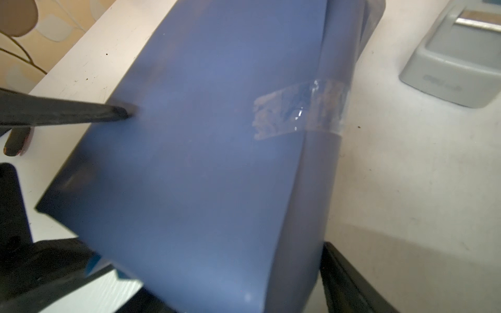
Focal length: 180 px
Query: To tow the grey-white tape dispenser located at (x=455, y=61) farther from the parcel located at (x=202, y=176), which way should the robot drag it, left or right?
Result: right
Query: If the grey-white tape dispenser located at (x=455, y=61) slid into the parcel located at (x=202, y=176), which way would the parcel located at (x=202, y=176) get knocked from the camera's view, right or left?
Result: left
